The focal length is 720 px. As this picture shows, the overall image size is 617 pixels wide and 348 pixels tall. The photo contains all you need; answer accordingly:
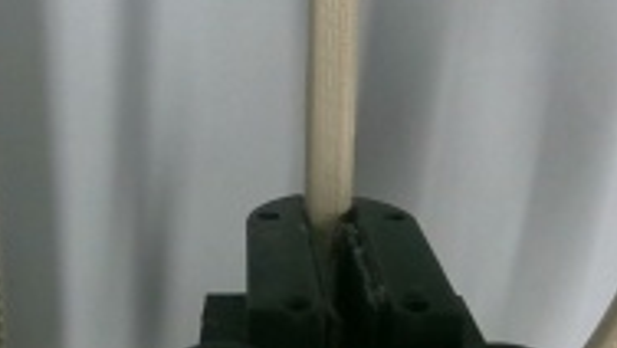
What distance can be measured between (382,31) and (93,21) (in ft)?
0.185

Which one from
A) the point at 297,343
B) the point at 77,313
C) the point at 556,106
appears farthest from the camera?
the point at 556,106

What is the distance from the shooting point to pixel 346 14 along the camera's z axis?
84mm

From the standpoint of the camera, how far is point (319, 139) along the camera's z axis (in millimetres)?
88

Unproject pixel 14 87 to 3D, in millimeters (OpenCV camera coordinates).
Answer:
(-53, -16, 127)

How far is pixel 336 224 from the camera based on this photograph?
0.295ft

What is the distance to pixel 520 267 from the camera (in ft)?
0.543

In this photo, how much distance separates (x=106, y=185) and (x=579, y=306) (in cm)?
11.3

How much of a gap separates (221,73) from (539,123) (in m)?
0.072

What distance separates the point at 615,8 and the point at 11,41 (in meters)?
0.126

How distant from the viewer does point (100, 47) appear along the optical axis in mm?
130

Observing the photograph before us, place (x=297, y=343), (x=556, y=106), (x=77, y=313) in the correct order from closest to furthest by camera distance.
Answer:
1. (x=297, y=343)
2. (x=77, y=313)
3. (x=556, y=106)

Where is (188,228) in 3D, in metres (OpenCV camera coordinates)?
(-0.024, 0.011, 0.141)

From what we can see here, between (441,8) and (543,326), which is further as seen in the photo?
(543,326)

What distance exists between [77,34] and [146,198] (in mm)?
33

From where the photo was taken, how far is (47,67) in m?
0.128

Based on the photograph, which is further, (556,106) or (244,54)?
(556,106)

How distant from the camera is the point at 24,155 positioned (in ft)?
0.424

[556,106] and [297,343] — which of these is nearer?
[297,343]

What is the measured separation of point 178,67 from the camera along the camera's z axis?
13.5cm

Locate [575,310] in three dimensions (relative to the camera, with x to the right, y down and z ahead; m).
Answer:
(0.063, 0.033, 0.172)

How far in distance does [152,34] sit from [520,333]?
0.107 meters

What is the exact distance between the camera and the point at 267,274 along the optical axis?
7.8 cm
